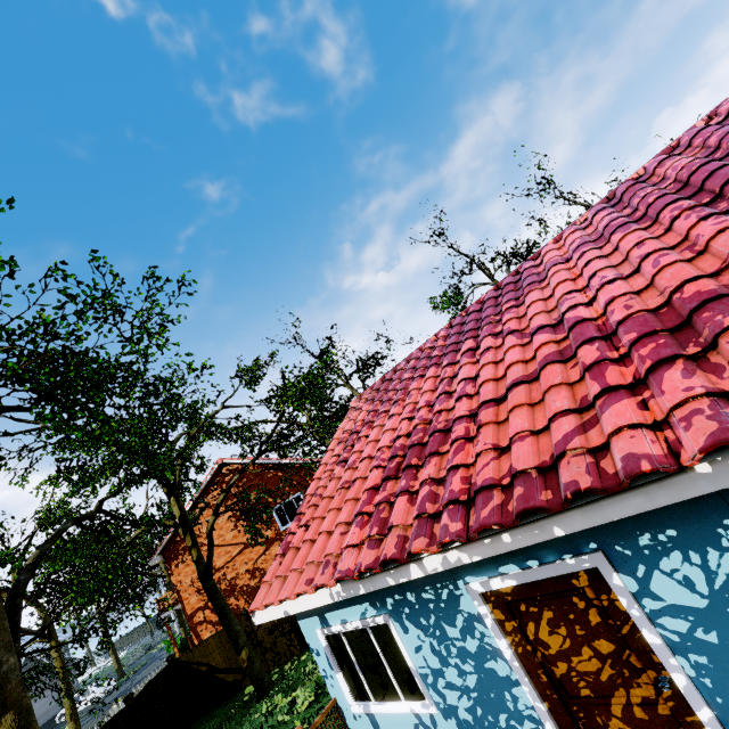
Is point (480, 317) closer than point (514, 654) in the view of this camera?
No

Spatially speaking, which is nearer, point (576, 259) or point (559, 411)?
point (559, 411)

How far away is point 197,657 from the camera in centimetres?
1504

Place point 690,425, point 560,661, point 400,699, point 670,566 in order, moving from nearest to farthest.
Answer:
point 690,425
point 670,566
point 560,661
point 400,699

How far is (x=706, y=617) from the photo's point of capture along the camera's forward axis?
3.21 metres

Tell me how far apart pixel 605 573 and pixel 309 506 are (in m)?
5.74

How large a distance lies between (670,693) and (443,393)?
4323 mm

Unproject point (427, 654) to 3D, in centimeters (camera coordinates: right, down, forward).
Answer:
(90, 412, 518)

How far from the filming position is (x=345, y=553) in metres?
5.39

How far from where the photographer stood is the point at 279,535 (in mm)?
21328

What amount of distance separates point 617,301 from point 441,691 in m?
5.77

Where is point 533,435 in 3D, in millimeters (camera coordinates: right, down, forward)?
(1889, 795, 4070)

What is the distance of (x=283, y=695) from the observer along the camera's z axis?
39.6ft

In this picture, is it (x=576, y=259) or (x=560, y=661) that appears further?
(x=576, y=259)

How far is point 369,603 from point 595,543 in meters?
3.64

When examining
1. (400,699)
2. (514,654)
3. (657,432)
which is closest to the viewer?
(657,432)

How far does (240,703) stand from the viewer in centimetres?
1345

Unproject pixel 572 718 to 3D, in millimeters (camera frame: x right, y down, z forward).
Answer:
(2312, 3934, 4055)

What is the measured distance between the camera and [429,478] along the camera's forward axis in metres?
5.01

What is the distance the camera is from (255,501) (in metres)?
17.9

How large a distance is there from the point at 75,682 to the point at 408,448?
2380 inches

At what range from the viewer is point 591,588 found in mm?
3758

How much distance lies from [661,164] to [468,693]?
28.4ft
